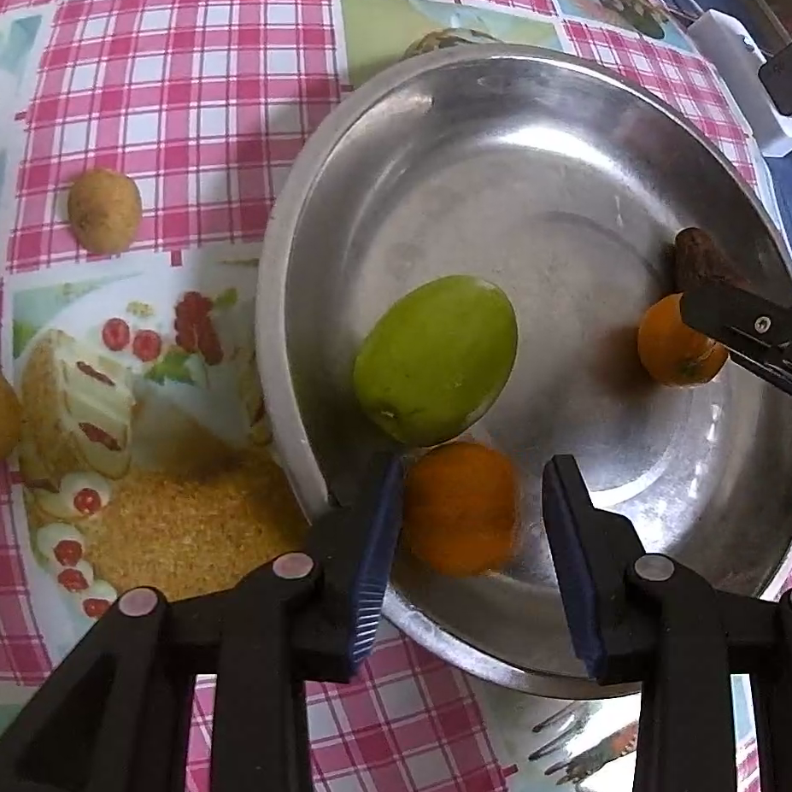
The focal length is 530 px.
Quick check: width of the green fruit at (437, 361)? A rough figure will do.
2 inches

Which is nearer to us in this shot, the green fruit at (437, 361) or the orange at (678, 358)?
the green fruit

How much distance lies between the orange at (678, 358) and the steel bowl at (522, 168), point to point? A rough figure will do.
4 inches

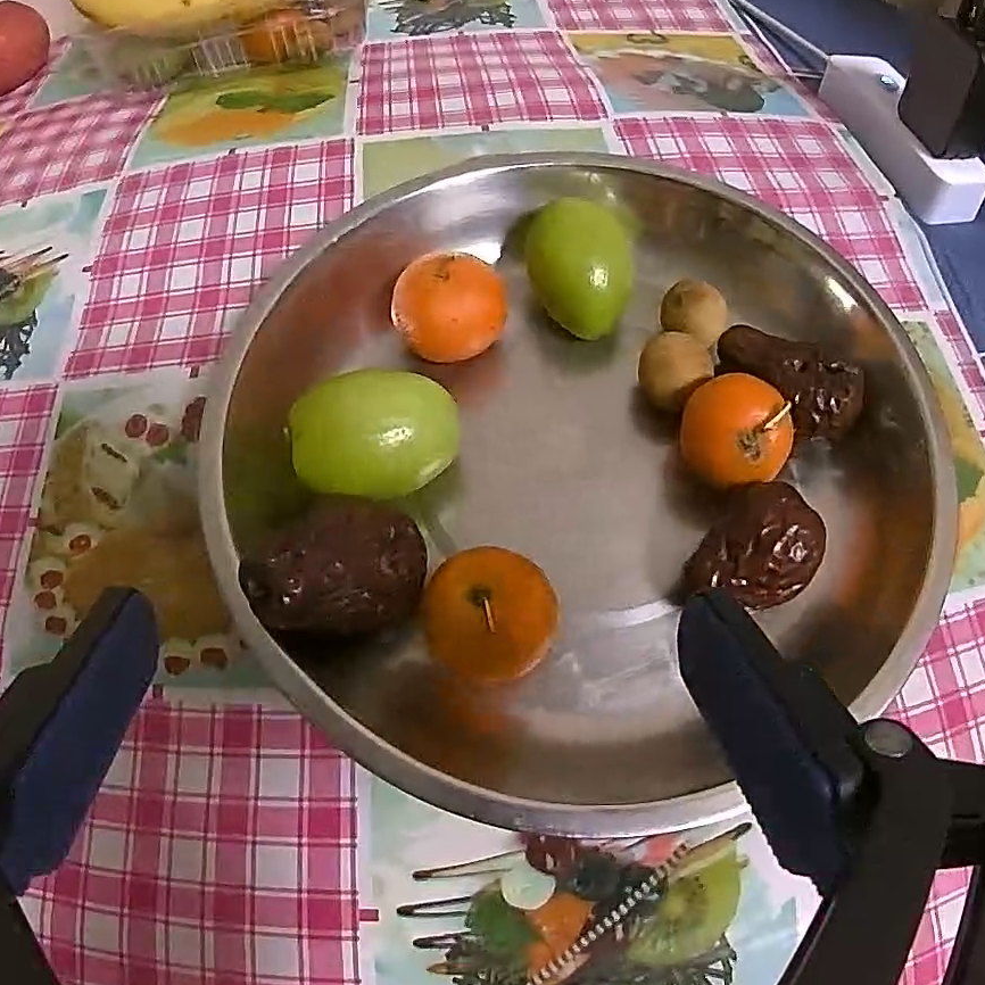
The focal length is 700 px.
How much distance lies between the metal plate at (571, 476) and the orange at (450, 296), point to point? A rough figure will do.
3 inches

